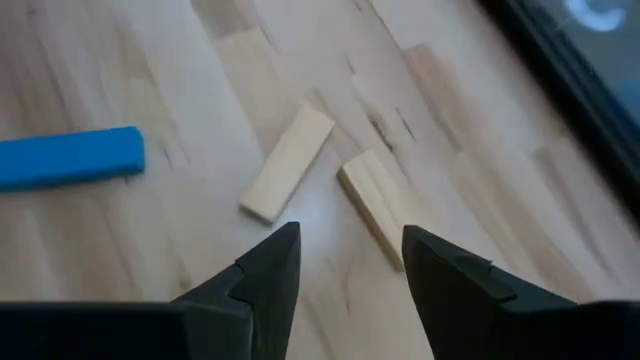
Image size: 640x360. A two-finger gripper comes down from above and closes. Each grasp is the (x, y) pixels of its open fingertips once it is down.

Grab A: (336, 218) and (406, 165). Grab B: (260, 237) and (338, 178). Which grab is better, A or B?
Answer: A

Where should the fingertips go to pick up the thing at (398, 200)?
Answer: [[346, 238], [399, 157]]

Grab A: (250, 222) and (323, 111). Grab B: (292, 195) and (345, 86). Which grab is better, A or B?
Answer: A

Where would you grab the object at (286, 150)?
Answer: [[258, 144], [321, 182]]

